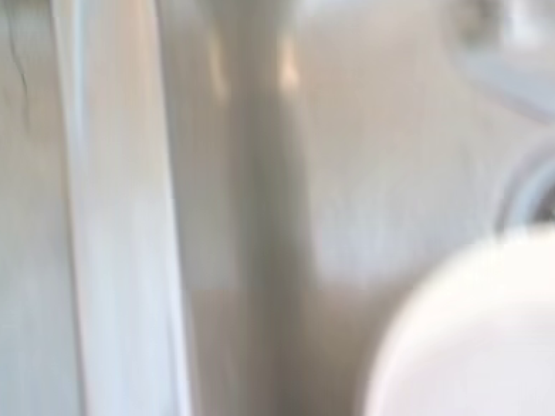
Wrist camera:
Input: How much distance separates the camera from the spot at pixel (257, 74)? Answer in a sentence.
Output: The spot at pixel (257, 74) has a depth from the camera of 0.434 metres.
Input: How far is the spot at pixel (365, 189) from where the picture was taken? Answer in a sentence.
Output: The camera is separated from the spot at pixel (365, 189) by 0.427 metres.
Input: Depth to the spot at pixel (162, 395), please. Answer in a sentence.
Output: The photo places the spot at pixel (162, 395) at a depth of 0.239 metres.
Input: How much distance separates the camera from the spot at pixel (500, 401)? Answer in a sentence.
Output: The spot at pixel (500, 401) lies at roughly 0.360 metres from the camera.
Input: how far away is the spot at pixel (310, 340) from the camera in this shot
Answer in a sentence.
Output: From the lens, the spot at pixel (310, 340) is about 0.423 metres away.
Input: Checking: how far is the spot at pixel (310, 340) from the spot at pixel (369, 271)? Answer in a sentence.
Output: The distance separating the spot at pixel (310, 340) and the spot at pixel (369, 271) is roughly 0.045 metres.
